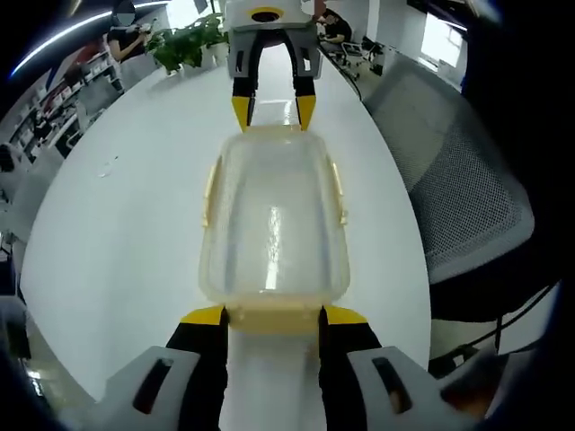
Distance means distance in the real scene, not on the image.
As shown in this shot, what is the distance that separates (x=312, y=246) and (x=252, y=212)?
0.07 m

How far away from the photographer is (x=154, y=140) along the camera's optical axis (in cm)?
33.3

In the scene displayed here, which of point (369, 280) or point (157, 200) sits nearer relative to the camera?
point (369, 280)

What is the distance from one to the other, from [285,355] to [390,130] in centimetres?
44.5

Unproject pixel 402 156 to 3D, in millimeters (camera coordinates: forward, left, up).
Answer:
(303, -238, 119)

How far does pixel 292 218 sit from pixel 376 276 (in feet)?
0.38

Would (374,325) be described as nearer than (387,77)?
Yes

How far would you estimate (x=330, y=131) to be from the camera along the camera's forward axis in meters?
0.31

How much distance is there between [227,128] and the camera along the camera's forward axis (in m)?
0.33

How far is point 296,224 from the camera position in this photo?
200mm

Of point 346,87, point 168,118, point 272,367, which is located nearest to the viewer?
point 272,367

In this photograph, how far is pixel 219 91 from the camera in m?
0.43

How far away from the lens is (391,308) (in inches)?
6.64

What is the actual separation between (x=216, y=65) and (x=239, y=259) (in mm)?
839

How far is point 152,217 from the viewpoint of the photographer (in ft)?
0.77

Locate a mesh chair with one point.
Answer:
(458, 189)

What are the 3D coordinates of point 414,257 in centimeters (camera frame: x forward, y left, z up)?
(19.6, -17.1, -5.1)

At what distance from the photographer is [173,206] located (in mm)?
241

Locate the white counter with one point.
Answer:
(117, 233)

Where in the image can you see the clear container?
[274,229]
